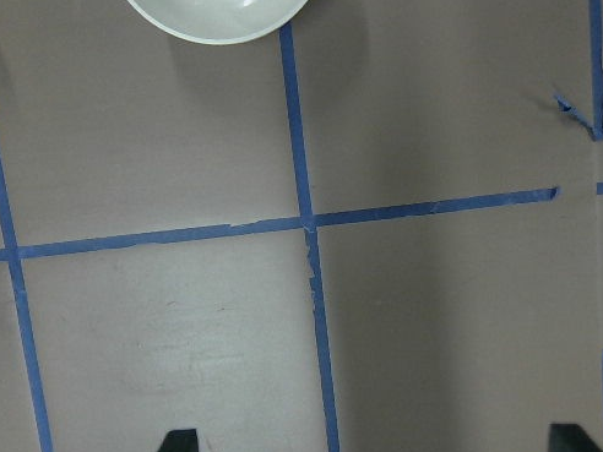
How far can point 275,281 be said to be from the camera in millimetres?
467

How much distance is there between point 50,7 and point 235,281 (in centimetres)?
25.3

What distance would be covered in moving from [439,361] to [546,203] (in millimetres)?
157

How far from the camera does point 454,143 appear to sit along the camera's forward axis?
45.1 cm

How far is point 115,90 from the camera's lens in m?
0.450

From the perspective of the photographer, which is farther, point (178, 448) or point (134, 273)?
point (134, 273)

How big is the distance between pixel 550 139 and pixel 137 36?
334 millimetres

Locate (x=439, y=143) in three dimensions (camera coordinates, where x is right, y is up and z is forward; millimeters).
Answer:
(110, 66, 451)

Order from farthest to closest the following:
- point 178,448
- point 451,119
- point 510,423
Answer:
point 510,423 → point 451,119 → point 178,448

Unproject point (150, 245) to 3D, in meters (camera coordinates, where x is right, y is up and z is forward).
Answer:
(-0.122, -0.016, 0.464)

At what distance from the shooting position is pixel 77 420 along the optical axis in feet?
1.583

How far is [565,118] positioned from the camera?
44.7cm

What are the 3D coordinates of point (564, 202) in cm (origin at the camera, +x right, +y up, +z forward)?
(21.4, 1.9, 45.4)

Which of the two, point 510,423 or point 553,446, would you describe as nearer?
point 553,446

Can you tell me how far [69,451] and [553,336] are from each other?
1.378 feet

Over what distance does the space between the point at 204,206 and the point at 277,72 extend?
120 millimetres

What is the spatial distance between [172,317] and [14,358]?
0.135 meters

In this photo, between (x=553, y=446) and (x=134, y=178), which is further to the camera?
(x=134, y=178)

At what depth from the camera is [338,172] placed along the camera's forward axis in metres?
0.455

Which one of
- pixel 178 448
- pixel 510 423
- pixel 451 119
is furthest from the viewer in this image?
pixel 510 423

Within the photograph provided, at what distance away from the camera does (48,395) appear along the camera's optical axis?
48.0 cm

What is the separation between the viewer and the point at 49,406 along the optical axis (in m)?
0.481

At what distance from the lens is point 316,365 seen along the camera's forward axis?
0.475 m
